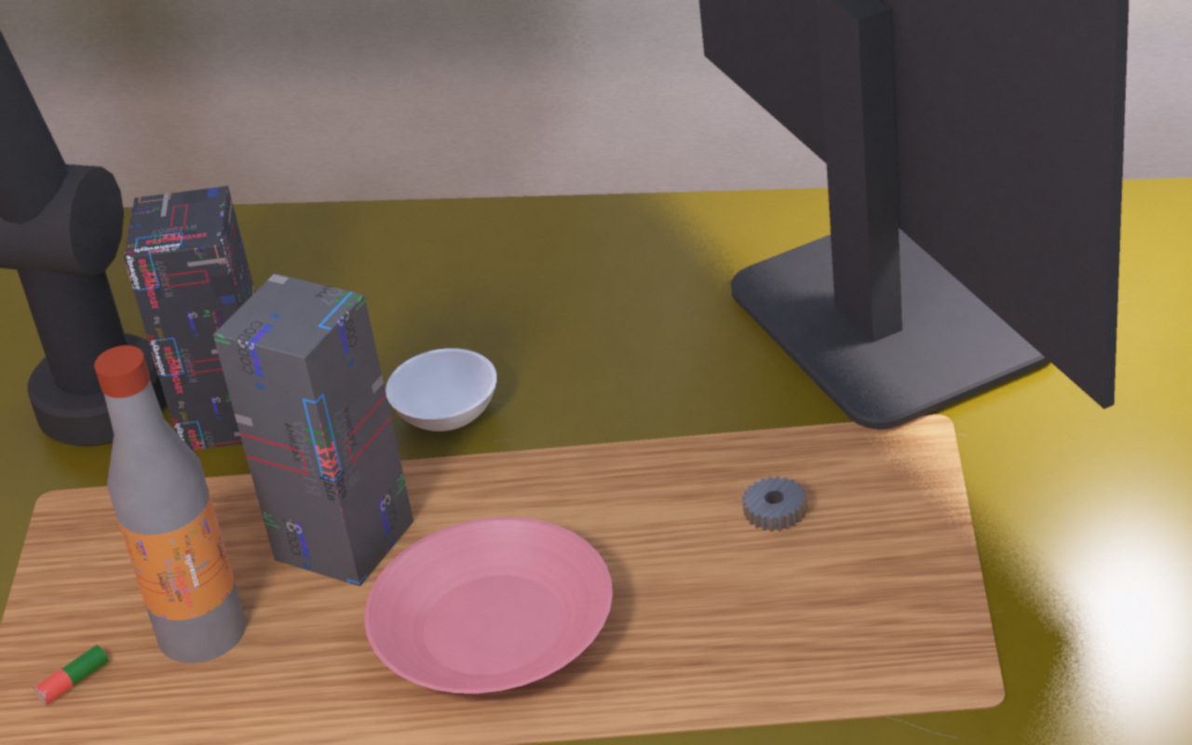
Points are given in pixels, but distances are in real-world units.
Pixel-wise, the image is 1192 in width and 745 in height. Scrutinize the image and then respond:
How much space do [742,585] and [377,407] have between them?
268mm

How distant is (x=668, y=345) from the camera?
172.0cm

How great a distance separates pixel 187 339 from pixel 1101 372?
634 millimetres

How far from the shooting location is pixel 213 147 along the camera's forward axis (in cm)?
206.9

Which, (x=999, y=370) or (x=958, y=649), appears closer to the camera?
(x=958, y=649)

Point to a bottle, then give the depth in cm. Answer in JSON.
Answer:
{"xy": [167, 519], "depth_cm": 143.2}

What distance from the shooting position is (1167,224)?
1769mm

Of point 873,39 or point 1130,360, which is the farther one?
point 1130,360

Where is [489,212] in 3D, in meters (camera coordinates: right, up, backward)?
(-0.088, 0.131, -1.886)

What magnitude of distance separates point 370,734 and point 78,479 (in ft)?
1.20

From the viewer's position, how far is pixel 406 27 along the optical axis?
6.451ft

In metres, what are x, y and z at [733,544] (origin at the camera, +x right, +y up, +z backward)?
(0.092, -0.115, -1.540)

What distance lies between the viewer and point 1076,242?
55.47 inches

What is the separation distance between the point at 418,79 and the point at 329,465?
60.6 cm

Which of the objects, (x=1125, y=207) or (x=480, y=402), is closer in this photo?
(x=480, y=402)

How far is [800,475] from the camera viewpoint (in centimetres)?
158.7

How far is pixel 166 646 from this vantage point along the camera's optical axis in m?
1.51

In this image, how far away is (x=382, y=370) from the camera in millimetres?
1736

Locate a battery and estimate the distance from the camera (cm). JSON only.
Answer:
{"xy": [71, 674], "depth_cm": 149.6}
